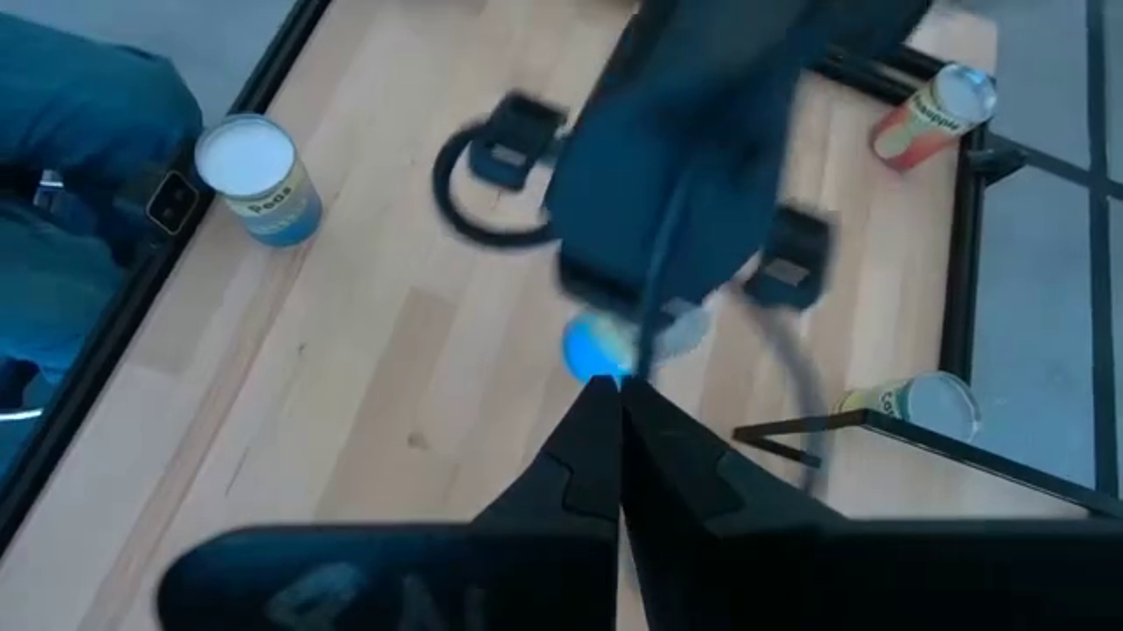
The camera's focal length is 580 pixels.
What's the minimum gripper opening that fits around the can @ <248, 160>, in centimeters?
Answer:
6.4 cm
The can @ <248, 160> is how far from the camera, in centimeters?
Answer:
42.3 cm
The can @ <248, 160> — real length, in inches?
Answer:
4.3 in
